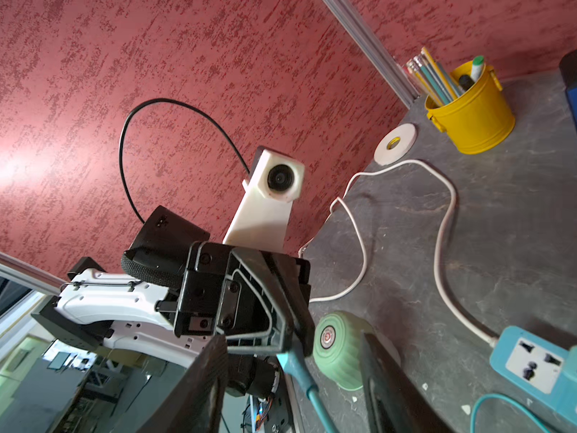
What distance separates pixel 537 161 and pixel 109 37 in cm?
85.6

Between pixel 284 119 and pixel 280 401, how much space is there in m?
0.635

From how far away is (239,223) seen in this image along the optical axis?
0.643 ft

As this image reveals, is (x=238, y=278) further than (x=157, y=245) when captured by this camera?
No

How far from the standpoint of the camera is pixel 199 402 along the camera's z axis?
74mm

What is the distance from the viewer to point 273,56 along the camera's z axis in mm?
641

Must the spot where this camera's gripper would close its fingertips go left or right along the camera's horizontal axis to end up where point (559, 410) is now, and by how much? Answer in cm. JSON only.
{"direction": "right", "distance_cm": 22.6}

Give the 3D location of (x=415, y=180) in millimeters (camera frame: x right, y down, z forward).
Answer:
(278, -74, 522)

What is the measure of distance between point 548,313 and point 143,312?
1.522 feet

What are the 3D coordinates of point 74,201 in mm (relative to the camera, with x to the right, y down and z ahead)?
(-549, -36, 632)

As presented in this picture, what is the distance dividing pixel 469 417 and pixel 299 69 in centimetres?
72.7

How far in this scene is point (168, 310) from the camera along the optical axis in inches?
11.32

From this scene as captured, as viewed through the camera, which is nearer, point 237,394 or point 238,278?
point 238,278

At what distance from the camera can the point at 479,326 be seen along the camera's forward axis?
0.301 m

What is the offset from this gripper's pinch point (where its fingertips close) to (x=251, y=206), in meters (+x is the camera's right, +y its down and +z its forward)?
(-0.031, -0.056, 0.097)

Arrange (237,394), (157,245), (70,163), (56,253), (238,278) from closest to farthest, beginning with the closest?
(238,278)
(157,245)
(237,394)
(70,163)
(56,253)

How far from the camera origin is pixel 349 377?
310 millimetres

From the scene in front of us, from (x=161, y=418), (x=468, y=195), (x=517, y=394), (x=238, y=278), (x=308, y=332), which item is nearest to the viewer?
(x=161, y=418)

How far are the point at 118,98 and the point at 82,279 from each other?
17.13 inches

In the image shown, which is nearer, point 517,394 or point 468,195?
point 517,394

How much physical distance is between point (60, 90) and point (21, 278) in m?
0.452

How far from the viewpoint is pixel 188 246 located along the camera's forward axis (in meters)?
0.239

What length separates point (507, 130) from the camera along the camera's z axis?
39.8 centimetres

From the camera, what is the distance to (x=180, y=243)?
236mm

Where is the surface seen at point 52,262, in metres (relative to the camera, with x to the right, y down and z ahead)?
(-0.631, 0.114, 0.662)

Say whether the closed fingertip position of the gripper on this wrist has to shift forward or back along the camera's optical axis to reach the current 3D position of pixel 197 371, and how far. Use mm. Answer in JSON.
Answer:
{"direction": "back", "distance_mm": 19}

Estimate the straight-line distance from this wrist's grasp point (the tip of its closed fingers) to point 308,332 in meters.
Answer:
0.025
